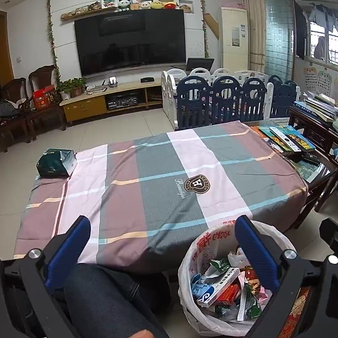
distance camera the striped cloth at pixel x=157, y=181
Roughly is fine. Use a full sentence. From the look of it, the striped cloth at pixel x=157, y=181 is 56 cm from the camera.
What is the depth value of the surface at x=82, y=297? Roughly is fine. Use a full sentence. Looking through the camera, the surface at x=82, y=297 is about 22 cm away.
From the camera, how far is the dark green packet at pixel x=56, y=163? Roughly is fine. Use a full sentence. The z-distance from the camera to the dark green packet at pixel x=56, y=163 is 57 cm.
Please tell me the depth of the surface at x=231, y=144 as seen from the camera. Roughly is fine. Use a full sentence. The camera is separated from the surface at x=231, y=144 by 72 cm.
